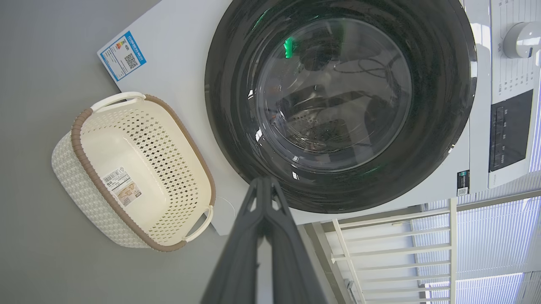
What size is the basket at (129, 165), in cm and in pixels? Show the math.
Physical size ≈ 28.1 cm
Edge pixels: (90, 107), (183, 245)
Size in pixels = √((183 - 90)² + (245 - 107)²) = 166 px
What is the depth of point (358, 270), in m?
1.487
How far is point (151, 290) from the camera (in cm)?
42.7
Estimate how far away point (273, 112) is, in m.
0.431
